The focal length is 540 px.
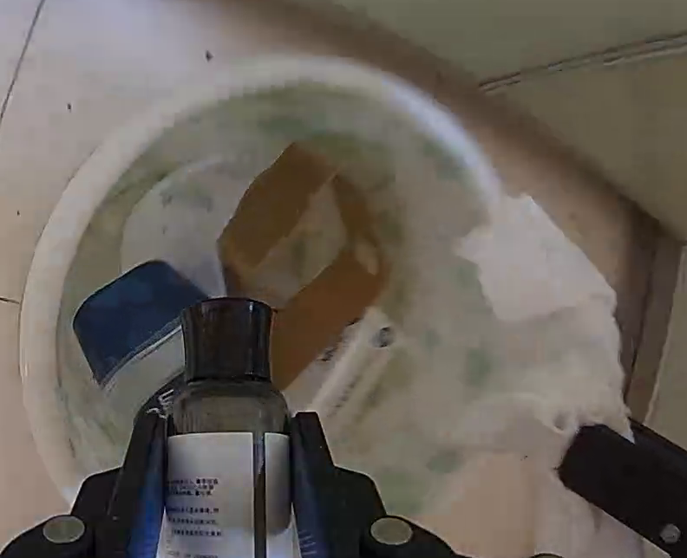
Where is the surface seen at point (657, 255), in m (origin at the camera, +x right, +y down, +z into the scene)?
(0.320, -0.026, 0.471)

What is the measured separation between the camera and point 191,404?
104 millimetres

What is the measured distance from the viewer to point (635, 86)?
0.832 feet

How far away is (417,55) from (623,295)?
0.29 metres

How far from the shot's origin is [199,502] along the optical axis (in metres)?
0.10

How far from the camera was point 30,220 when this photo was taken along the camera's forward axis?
0.23 m

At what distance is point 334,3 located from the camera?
26.2cm

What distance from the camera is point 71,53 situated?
231 mm

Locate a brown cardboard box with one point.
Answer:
[299, 233]

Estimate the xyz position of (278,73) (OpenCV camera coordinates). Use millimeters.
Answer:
(-17, -61, 149)

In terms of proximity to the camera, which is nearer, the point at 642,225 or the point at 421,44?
the point at 421,44

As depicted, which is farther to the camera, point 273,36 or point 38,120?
point 273,36

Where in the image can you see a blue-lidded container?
(134,320)

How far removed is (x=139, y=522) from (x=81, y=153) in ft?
0.72

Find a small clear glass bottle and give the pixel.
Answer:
(230, 476)

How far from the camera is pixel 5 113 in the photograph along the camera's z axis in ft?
0.72

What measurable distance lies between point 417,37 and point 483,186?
145 mm

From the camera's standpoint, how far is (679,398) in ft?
1.47

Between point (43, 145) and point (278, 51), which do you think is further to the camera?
point (278, 51)

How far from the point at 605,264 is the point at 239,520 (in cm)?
40.9

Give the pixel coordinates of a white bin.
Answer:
(56,259)
